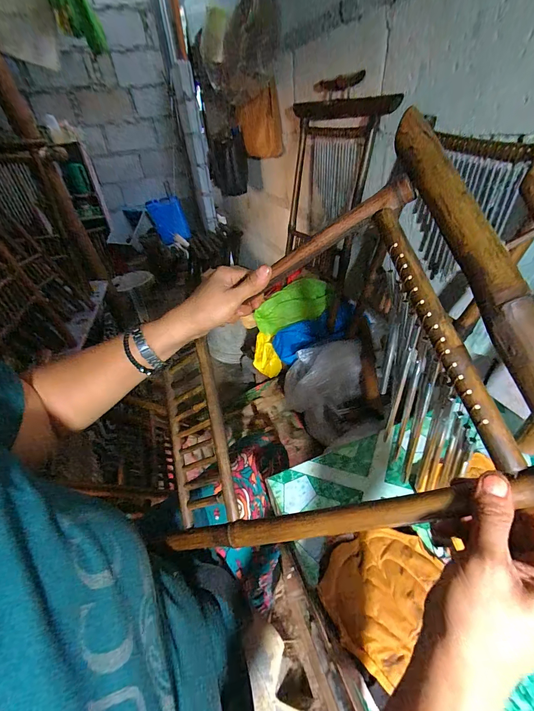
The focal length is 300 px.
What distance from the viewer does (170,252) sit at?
2372mm

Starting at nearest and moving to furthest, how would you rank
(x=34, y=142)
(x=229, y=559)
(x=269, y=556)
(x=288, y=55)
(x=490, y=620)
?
(x=490, y=620) → (x=229, y=559) → (x=269, y=556) → (x=288, y=55) → (x=34, y=142)

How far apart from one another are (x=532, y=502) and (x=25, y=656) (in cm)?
30.3

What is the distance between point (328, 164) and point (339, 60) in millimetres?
211

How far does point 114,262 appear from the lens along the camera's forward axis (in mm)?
2439

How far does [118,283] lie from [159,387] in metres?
1.495

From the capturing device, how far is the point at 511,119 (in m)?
0.429

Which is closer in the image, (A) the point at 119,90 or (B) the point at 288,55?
(B) the point at 288,55

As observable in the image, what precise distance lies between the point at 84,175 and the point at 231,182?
1551 millimetres

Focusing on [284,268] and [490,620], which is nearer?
[490,620]

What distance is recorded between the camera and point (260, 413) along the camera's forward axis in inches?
44.40

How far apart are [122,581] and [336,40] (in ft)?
3.257

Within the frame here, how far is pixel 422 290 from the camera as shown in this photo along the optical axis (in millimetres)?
248

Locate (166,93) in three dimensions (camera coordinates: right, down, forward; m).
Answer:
(-0.620, -1.620, 1.866)

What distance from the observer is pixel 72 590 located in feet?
0.604

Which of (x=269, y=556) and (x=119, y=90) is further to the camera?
(x=119, y=90)

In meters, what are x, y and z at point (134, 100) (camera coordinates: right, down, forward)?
(-0.924, -1.779, 2.106)

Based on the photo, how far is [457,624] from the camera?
0.568 ft

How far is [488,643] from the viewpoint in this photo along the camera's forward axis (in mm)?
166

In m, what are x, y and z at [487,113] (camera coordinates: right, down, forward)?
(0.334, -0.367, 0.459)

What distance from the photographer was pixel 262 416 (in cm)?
111.6

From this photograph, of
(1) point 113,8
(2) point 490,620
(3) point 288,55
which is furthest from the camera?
(1) point 113,8

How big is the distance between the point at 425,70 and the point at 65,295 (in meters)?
1.263
